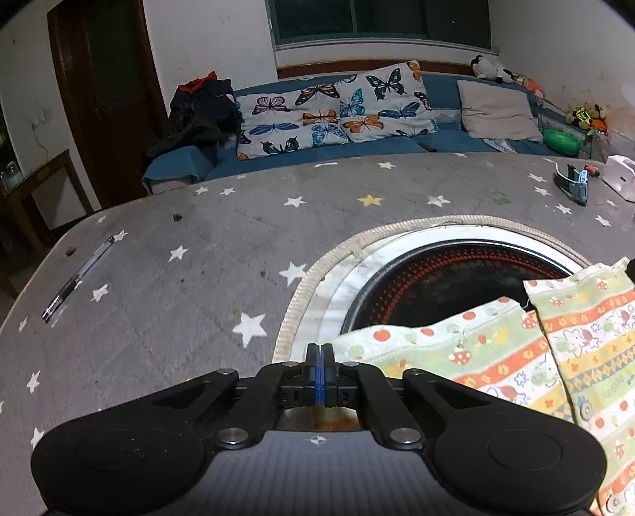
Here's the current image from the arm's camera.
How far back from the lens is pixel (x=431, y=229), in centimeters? It's 26.2 cm away.
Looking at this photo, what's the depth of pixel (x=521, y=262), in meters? 0.218 m from the camera.
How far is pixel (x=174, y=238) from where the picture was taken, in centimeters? Somewhere near 30.2 cm.
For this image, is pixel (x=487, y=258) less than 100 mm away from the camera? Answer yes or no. no
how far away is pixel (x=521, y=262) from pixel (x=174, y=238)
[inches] Just about 13.9 in.
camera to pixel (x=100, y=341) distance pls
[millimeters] It's 201 mm away.
